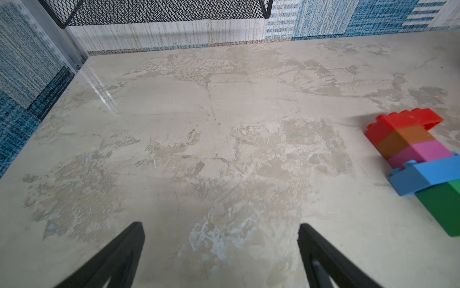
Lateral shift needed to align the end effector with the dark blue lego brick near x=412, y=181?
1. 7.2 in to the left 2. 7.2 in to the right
2.
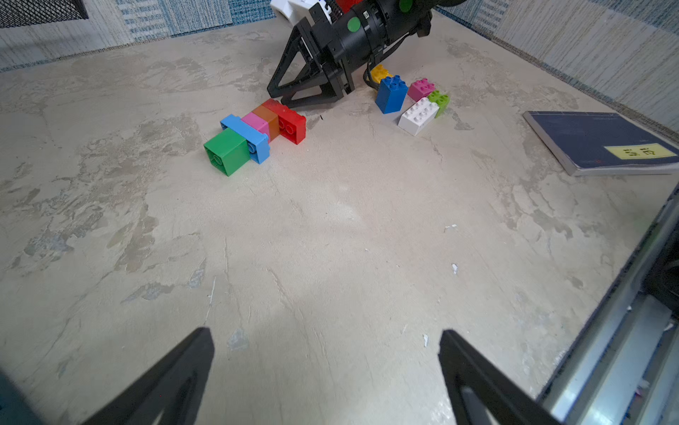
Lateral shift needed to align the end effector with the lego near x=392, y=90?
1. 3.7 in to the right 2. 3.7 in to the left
1.
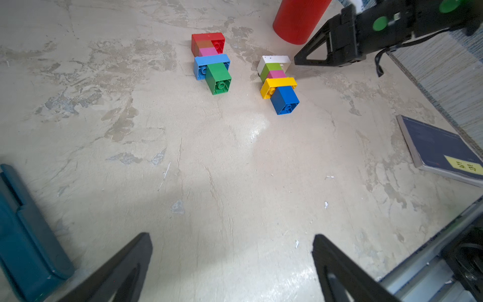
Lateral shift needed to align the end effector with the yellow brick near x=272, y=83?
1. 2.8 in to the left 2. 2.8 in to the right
2.
